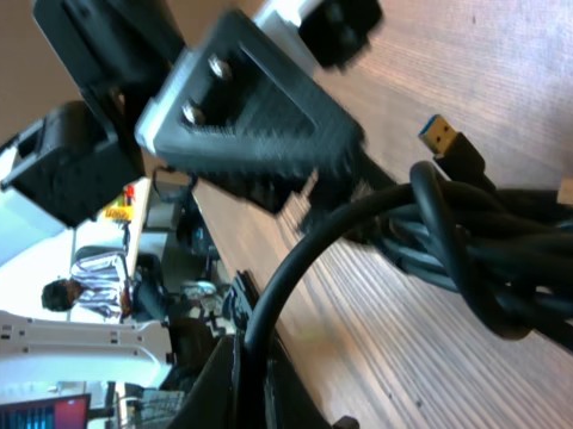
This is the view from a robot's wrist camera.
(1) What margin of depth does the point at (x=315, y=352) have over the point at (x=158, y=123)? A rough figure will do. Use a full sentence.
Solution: Along the viewing axis, the point at (x=315, y=352) lies beyond the point at (x=158, y=123) by 32 cm.
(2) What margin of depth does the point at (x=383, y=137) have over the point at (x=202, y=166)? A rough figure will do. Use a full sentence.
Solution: Along the viewing axis, the point at (x=383, y=137) lies beyond the point at (x=202, y=166) by 24 cm.
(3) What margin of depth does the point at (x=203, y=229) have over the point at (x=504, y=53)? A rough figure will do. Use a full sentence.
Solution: Along the viewing axis, the point at (x=203, y=229) lies beyond the point at (x=504, y=53) by 201 cm.
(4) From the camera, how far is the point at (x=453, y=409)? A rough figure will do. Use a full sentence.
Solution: The camera sees the point at (x=453, y=409) at a depth of 31 cm.
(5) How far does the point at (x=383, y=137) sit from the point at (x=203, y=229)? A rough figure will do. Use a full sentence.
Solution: The real-world distance between the point at (x=203, y=229) and the point at (x=383, y=137) is approximately 201 cm.
